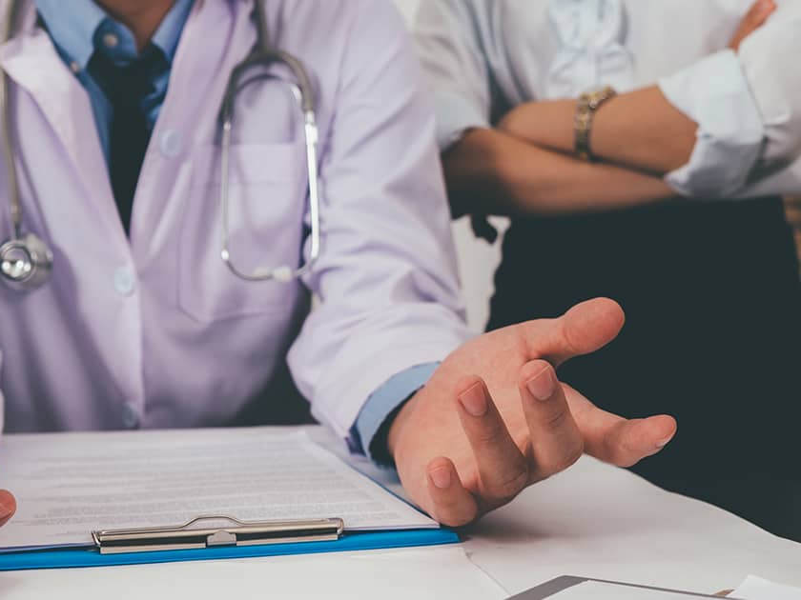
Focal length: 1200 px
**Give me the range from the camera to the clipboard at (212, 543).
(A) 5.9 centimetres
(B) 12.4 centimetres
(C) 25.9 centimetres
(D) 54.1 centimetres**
D

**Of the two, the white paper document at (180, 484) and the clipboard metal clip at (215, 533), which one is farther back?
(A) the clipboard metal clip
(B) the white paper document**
B

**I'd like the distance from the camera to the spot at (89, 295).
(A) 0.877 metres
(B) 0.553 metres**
A

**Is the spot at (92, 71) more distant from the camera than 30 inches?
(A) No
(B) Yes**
B

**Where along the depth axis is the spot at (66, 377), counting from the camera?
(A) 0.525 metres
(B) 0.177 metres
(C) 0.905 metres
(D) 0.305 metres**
C

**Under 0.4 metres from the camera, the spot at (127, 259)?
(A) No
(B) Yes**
A

